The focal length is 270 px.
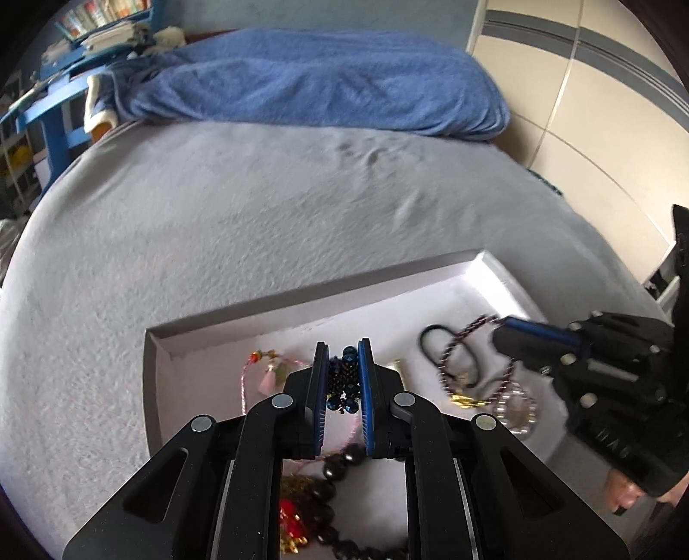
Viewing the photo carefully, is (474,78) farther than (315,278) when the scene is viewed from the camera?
Yes

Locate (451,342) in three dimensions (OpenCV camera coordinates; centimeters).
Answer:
(8.7, 4.7, 20.0)

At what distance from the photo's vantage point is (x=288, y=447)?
0.066 meters

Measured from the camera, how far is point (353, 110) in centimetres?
63.1

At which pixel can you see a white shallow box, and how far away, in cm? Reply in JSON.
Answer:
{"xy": [302, 302], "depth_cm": 17.7}

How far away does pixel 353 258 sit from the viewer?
0.258m

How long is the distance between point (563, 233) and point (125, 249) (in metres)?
0.743

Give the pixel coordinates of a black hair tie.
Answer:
(435, 345)

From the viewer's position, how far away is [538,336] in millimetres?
110

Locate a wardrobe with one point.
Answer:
[581,108]

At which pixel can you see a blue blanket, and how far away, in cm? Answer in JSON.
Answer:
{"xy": [310, 82], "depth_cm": 56.5}

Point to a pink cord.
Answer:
[243, 384]

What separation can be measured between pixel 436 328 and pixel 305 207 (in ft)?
0.658

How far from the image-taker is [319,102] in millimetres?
600

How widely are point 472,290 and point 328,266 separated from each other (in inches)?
5.65

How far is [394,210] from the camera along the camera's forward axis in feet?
1.089

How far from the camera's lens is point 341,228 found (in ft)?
0.941

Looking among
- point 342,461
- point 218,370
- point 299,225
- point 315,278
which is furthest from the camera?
point 299,225

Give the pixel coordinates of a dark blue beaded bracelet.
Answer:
(342,379)

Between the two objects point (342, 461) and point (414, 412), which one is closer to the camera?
point (414, 412)

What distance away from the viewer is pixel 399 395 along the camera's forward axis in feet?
0.260

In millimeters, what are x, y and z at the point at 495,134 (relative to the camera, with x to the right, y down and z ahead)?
(535, -532, 717)

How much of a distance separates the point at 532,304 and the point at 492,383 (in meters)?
0.083
